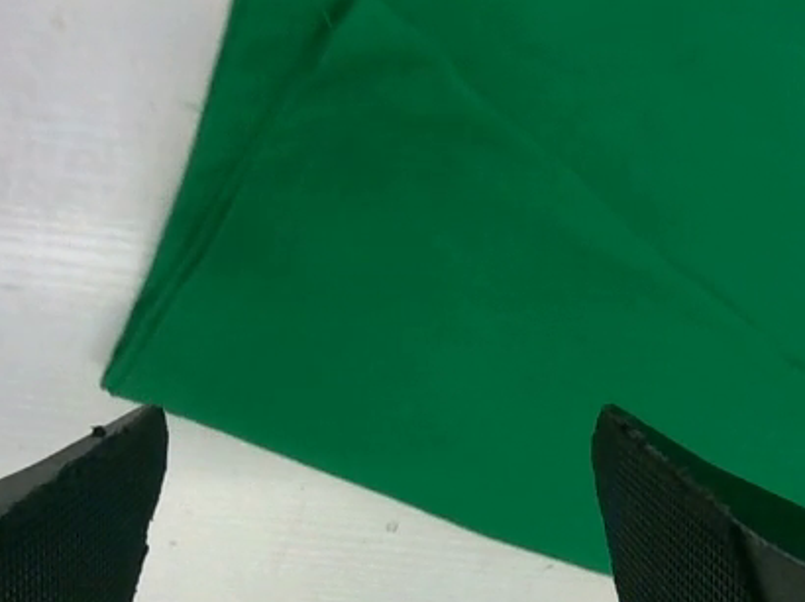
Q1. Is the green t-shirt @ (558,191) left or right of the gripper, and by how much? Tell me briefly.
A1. 51 mm to the right, roughly.

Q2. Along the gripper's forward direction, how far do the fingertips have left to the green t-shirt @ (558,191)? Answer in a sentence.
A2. The green t-shirt @ (558,191) is 98 mm ahead.

